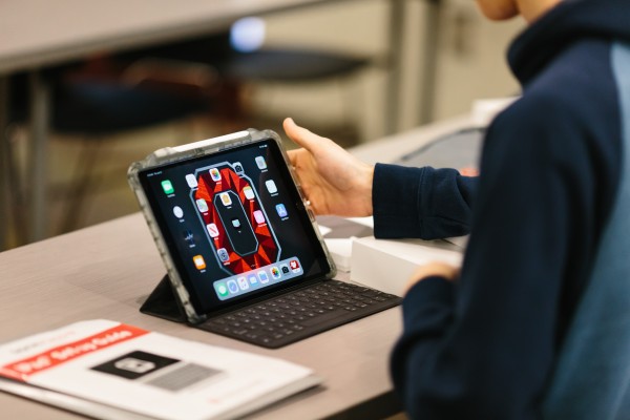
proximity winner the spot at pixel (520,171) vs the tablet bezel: spot at pixel (520,171)
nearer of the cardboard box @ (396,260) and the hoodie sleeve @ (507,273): hoodie sleeve
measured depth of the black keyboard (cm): 199
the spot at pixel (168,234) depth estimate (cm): 198
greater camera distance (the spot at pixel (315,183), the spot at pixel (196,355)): spot at pixel (315,183)
